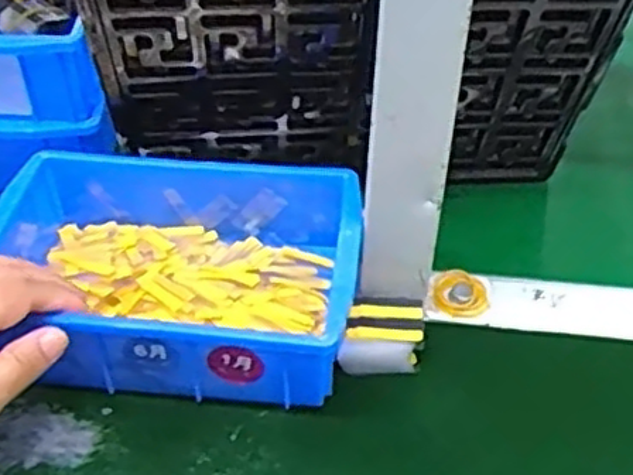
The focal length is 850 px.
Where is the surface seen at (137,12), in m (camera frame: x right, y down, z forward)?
(-0.092, -0.116, 0.440)

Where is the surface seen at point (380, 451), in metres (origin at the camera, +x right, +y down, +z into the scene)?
(0.033, 0.111, 0.438)

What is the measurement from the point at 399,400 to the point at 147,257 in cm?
17.2

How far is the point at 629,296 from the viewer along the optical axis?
522 millimetres

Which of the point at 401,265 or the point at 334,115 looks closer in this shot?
the point at 401,265

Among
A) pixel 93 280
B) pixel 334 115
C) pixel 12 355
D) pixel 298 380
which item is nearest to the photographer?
pixel 12 355

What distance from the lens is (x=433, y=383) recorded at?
0.467 m

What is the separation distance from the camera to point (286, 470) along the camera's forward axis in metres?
0.431

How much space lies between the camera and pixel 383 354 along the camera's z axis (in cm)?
46.9

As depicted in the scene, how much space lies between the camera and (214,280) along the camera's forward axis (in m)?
0.500

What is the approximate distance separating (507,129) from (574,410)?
0.656 feet

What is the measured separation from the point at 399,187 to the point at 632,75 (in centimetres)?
36.3

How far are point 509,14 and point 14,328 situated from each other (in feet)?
0.999

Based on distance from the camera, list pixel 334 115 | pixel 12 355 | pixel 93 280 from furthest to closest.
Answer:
pixel 334 115
pixel 93 280
pixel 12 355

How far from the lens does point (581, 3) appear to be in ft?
1.496

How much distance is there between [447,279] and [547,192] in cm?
13.2

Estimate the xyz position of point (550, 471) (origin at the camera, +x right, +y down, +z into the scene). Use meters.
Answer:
(0.119, 0.119, 0.425)

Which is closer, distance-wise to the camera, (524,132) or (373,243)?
(373,243)

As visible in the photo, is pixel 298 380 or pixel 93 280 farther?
pixel 93 280

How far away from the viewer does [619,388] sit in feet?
1.515

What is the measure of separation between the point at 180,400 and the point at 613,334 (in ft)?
0.838

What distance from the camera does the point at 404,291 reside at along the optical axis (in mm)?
484

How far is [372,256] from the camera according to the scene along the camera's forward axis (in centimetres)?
47.0
